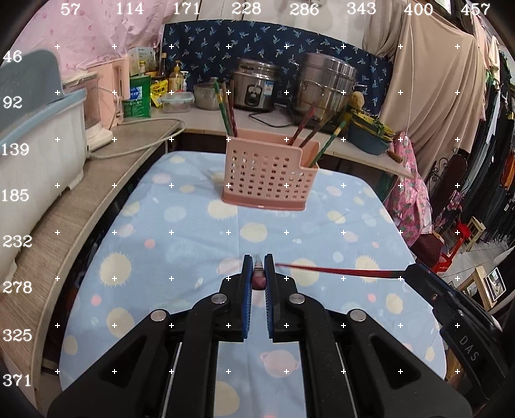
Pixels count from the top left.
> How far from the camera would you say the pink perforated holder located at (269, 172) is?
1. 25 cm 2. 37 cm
2
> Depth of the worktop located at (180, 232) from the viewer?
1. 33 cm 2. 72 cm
1
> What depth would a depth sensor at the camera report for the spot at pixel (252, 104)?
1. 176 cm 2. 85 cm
2
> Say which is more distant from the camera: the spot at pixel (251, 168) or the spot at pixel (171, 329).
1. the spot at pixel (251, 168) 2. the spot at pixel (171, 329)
1
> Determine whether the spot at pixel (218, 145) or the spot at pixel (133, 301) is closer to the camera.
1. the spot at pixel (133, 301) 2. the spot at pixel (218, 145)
1
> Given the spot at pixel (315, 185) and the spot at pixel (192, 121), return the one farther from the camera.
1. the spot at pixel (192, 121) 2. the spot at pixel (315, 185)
1
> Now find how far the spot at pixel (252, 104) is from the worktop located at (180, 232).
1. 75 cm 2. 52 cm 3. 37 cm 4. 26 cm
1
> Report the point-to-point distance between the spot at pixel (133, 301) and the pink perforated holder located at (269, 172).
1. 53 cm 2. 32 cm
2
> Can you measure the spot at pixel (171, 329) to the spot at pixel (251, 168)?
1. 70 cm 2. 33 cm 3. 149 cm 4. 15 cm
2
